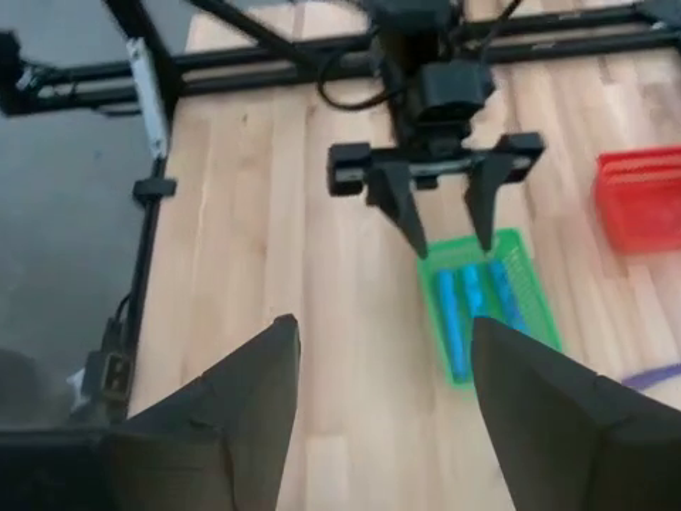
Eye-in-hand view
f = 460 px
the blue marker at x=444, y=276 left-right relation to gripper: Right.
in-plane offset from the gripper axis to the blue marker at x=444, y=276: 10.1 centimetres right, 14.4 centimetres down.
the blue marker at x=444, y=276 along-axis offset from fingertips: 38.0 centimetres.
